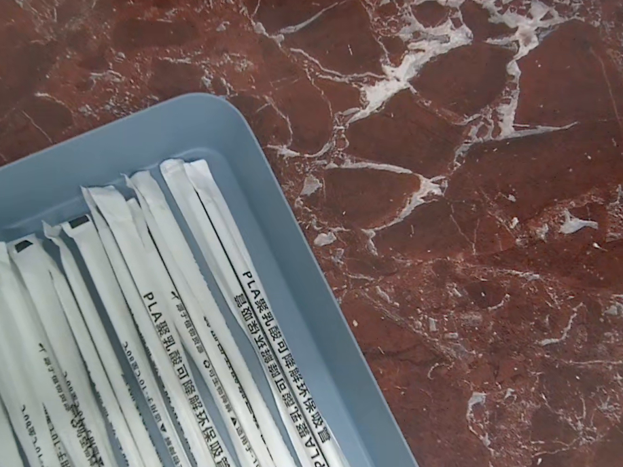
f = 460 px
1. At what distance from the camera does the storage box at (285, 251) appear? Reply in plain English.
Measured from the camera, the storage box at (285, 251) is 9.5 inches away.
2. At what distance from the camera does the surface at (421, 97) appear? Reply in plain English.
Measured from the camera, the surface at (421, 97) is 12.1 inches away.
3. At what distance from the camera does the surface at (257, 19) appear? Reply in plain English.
Measured from the camera, the surface at (257, 19) is 11.8 inches away.
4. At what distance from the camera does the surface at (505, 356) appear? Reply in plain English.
Measured from the camera, the surface at (505, 356) is 10.7 inches away.
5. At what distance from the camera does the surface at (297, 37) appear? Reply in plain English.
Measured from the camera, the surface at (297, 37) is 11.9 inches away.
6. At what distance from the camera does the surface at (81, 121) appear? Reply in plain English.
Measured from the camera, the surface at (81, 121) is 10.0 inches away.
